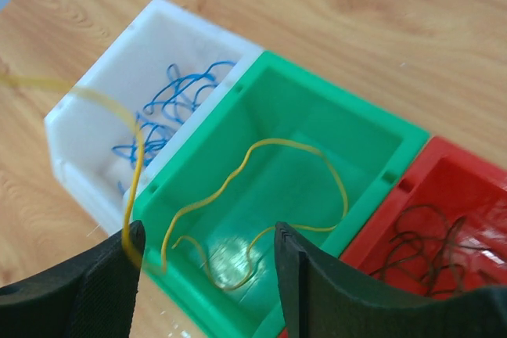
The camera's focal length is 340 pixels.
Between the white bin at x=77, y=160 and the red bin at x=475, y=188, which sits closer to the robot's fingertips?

The red bin

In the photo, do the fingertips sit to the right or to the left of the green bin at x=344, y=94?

Left

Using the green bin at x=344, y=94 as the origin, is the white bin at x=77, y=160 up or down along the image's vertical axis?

Down

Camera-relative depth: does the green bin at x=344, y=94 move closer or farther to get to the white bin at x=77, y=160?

Farther

